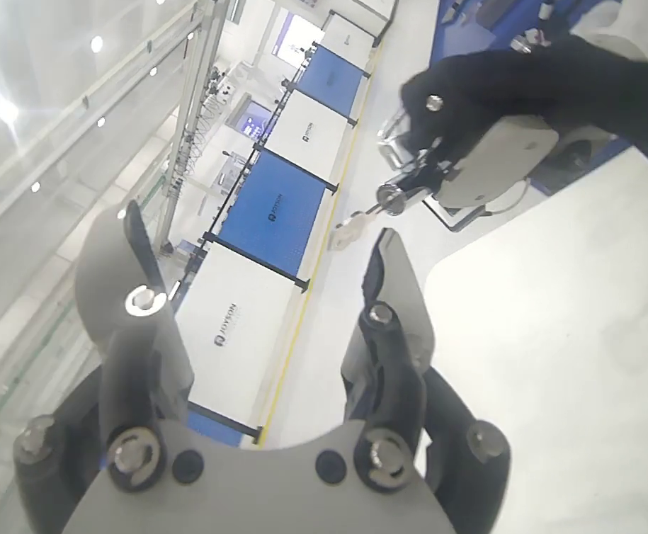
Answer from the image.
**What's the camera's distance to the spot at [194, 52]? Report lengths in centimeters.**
~569.7 centimeters

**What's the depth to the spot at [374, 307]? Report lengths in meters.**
~0.102 meters

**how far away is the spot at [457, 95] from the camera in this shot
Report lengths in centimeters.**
~15.9 centimeters

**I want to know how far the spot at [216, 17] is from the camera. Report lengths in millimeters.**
~5520 millimeters

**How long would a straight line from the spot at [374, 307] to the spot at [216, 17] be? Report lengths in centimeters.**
~736.6 centimeters

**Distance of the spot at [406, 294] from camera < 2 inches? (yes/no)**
no

